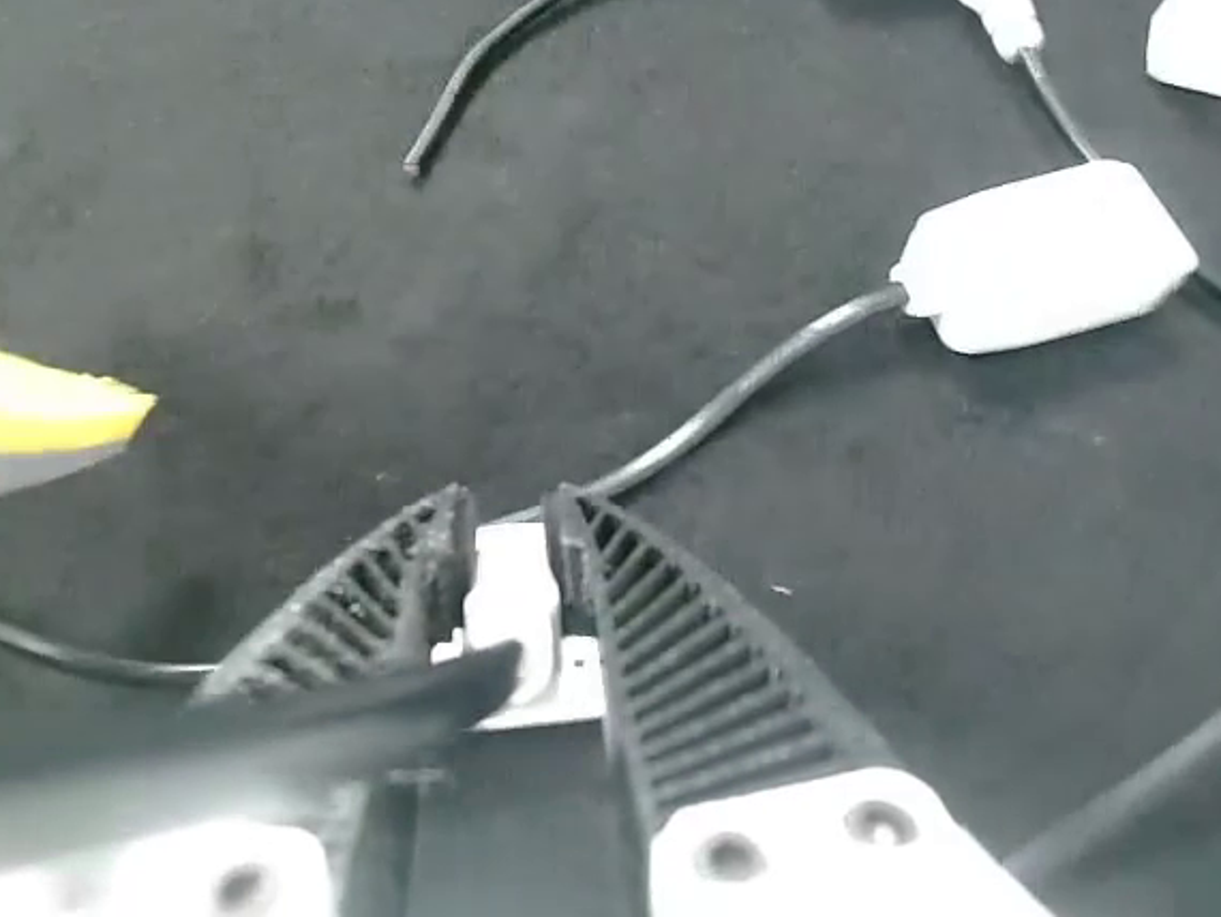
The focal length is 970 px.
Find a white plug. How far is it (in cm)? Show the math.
Pixel: (1059, 253)
Opposite edges: (909, 295), (1174, 222)
Apparent span = √((1174 − 909)² + (295 − 222)²) = 275 px
Real span ≈ 5.5 cm
Distance = focal length × real span / apparent span = 970 × 5.5 / 275 = 19.4 cm
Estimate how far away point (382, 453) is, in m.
0.208
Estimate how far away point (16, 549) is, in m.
0.202
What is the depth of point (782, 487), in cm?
20.0
